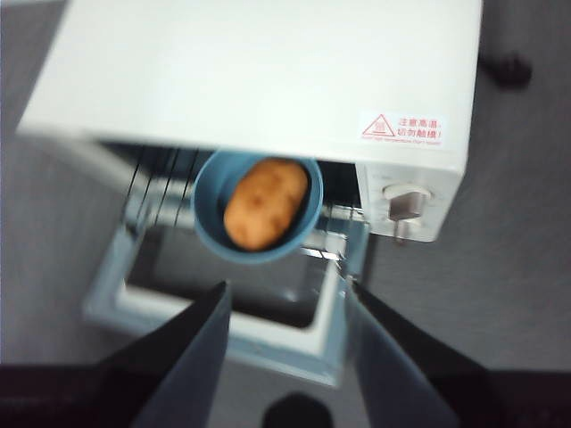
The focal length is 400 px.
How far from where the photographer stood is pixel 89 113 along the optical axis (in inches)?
13.00

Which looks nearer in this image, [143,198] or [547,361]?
[547,361]

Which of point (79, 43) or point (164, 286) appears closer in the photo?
point (79, 43)

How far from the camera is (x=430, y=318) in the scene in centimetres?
42.0

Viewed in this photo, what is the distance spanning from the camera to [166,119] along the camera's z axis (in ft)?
1.027

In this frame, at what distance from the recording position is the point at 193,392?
93 millimetres

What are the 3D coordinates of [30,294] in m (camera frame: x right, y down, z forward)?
(-0.338, 0.106, 0.522)

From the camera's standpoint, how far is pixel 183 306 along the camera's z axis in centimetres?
43.9

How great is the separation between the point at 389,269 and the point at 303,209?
138 millimetres

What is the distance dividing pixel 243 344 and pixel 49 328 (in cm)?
26.8

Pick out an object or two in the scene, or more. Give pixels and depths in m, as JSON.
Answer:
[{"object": "blue bowl", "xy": [202, 218], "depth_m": 0.364}, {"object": "potato", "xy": [265, 202], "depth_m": 0.345}, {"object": "oven", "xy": [250, 71], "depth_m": 0.307}]

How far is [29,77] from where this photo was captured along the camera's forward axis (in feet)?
2.166

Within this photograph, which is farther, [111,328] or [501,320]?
[111,328]

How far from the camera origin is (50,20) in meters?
0.698

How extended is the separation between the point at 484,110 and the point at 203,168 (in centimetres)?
34.2

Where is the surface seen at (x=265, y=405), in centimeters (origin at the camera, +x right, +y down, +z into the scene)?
(-2.9, 20.3, 42.6)

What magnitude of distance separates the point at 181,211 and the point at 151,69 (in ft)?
0.628

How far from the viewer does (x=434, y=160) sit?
0.847 ft
